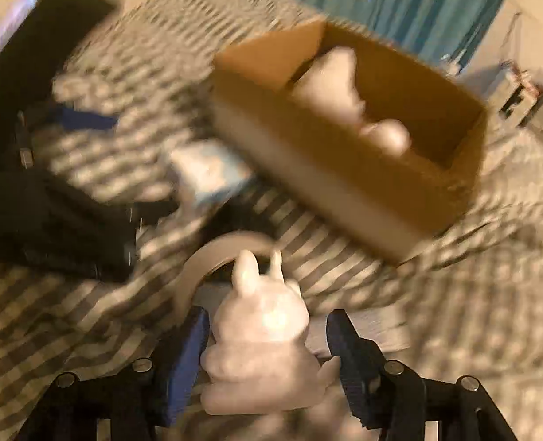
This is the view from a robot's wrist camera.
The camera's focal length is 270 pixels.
For this image, determine the depth of the tape roll at [215, 255].
1: 8.0 cm
2: 3.9 cm
3: 16.1 cm
3
Which is closest to the camera between the checked duvet at [467, 299] and the white rabbit figurine at [257, 344]?
1: the white rabbit figurine
2: the checked duvet
1
What distance separates the checked duvet at [467, 299] from the white rabbit figurine at [257, 344]?
1: 32.9 cm
2: 15.5 cm
2
